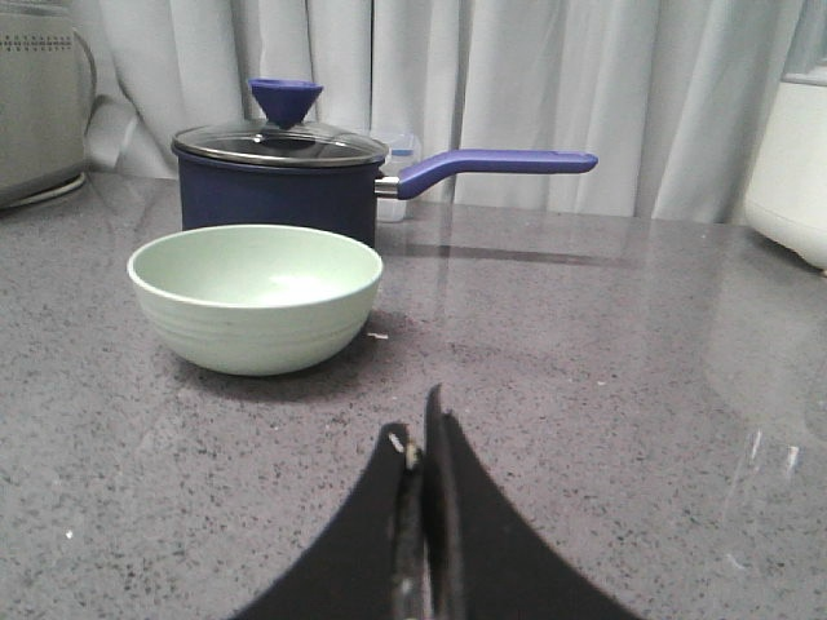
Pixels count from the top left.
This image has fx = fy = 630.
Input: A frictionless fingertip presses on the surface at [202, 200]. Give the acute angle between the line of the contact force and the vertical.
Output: 84°
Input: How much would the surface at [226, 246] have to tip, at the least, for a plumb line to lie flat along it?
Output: 10°
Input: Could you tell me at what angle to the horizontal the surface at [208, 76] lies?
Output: 87°
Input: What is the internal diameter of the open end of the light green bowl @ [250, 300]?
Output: 5.1 in
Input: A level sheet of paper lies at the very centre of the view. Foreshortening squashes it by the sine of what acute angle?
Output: 23°
